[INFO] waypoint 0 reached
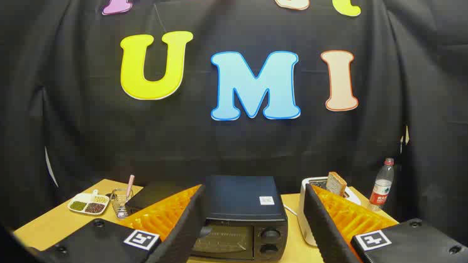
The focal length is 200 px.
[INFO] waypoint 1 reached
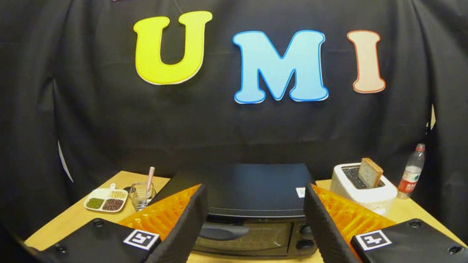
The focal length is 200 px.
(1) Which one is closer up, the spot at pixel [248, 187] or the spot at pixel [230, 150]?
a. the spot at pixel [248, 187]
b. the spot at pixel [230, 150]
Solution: a
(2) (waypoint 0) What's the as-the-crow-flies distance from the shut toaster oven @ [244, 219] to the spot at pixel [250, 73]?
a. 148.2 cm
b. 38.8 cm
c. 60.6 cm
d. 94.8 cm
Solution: c
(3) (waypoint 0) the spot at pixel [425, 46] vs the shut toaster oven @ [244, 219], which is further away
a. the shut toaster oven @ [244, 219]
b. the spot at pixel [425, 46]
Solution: b
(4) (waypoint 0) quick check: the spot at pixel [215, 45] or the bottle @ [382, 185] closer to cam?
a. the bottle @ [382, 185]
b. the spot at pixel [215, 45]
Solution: a
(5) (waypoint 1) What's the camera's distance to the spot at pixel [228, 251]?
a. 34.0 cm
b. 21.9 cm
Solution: a
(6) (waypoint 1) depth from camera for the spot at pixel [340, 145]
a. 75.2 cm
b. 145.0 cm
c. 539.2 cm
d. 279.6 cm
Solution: a
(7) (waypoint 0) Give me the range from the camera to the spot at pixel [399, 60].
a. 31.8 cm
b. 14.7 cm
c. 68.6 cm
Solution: c
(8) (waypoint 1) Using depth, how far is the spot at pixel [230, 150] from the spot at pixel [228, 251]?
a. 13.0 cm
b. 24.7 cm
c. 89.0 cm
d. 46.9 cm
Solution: d
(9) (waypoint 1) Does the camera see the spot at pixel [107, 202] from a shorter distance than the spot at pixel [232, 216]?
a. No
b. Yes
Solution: a
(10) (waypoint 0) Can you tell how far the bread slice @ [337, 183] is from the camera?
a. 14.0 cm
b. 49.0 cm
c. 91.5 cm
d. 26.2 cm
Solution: b
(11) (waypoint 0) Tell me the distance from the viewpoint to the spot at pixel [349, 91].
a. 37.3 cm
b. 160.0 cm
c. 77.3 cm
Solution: c
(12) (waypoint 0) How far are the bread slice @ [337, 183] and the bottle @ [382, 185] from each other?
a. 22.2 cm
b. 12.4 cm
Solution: a
